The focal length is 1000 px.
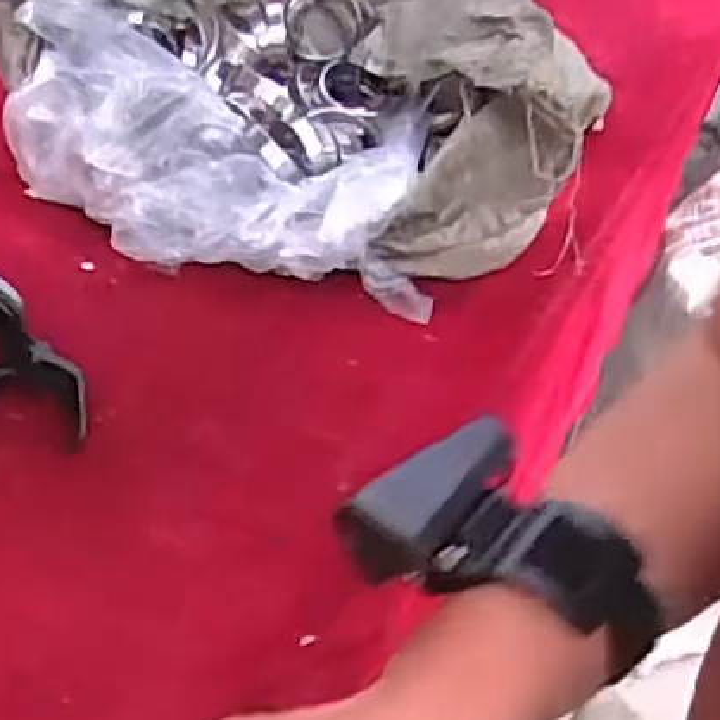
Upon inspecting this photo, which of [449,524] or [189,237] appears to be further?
[189,237]

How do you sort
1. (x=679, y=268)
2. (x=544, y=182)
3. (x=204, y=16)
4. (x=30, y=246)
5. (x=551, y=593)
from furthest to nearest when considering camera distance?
(x=679, y=268) → (x=204, y=16) → (x=30, y=246) → (x=544, y=182) → (x=551, y=593)

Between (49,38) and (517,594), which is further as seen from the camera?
(49,38)

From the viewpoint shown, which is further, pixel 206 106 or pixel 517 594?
pixel 206 106

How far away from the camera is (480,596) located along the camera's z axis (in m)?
0.314

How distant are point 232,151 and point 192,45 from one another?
19.8cm

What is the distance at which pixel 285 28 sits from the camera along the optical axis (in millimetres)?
915

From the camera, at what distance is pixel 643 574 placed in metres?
0.316

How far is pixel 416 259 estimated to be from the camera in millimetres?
756

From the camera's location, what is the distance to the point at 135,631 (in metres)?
0.463

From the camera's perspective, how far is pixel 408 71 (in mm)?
820

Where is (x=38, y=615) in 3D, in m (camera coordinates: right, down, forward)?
(-0.151, 0.120, 0.453)

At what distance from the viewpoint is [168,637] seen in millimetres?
465

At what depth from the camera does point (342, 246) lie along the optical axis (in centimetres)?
70.2

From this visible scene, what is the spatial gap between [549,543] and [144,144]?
54.4 centimetres

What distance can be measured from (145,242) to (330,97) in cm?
24.9

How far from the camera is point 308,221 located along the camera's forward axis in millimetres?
729

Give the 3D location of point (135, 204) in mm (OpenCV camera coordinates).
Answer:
(-167, -115, 731)

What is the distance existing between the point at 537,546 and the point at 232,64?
0.668 m

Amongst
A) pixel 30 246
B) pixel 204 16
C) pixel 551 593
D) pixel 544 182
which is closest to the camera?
pixel 551 593

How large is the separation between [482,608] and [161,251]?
0.476 m

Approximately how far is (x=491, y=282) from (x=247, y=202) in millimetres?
203

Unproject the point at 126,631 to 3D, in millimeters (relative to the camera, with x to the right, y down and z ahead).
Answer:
(-111, 129, 462)
